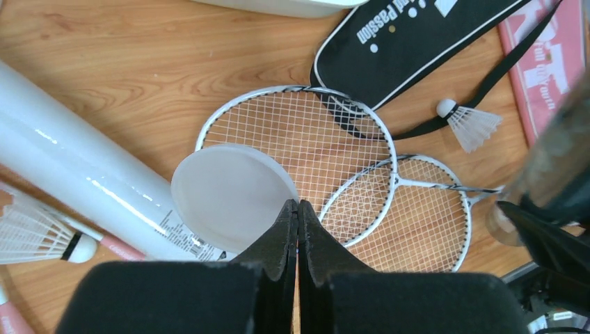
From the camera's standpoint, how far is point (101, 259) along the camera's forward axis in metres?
0.300

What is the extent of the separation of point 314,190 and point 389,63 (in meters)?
0.192

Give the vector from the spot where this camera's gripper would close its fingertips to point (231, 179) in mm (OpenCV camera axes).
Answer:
(-31, -13, -10)

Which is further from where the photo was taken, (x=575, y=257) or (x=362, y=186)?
(x=362, y=186)

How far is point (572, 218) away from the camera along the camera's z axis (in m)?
0.249

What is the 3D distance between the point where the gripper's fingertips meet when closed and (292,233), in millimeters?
50

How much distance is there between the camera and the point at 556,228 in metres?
0.250

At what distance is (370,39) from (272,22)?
126 millimetres

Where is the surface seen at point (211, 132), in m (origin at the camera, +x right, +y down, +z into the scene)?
(-0.100, -0.042, 0.337)

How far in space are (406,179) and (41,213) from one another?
0.395 metres

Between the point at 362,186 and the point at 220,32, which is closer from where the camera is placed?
the point at 220,32

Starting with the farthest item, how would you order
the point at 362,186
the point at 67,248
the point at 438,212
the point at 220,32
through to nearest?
the point at 438,212, the point at 362,186, the point at 220,32, the point at 67,248

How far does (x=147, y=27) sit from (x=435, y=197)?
0.421 metres

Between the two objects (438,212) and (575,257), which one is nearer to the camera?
(575,257)

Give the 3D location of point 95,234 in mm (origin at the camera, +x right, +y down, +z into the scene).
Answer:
(-200, 63, 291)

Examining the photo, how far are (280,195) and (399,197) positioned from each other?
31.0 centimetres

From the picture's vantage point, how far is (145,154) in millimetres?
317

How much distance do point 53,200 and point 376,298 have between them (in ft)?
1.175

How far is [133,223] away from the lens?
254 millimetres

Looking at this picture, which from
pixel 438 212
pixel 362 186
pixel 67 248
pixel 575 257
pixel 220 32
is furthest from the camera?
pixel 438 212

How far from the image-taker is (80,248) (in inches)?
10.93

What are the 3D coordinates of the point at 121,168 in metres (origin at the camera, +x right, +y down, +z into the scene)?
(-0.154, -0.001, 0.257)

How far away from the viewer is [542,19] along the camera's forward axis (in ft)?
1.588

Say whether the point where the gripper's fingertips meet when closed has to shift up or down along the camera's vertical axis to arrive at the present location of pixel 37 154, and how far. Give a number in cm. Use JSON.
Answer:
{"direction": "up", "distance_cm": 2.9}

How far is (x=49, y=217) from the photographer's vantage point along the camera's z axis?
266 mm

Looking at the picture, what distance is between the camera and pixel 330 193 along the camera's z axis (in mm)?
381

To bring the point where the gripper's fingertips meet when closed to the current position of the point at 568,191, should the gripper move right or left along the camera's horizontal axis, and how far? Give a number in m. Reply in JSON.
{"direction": "right", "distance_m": 0.205}
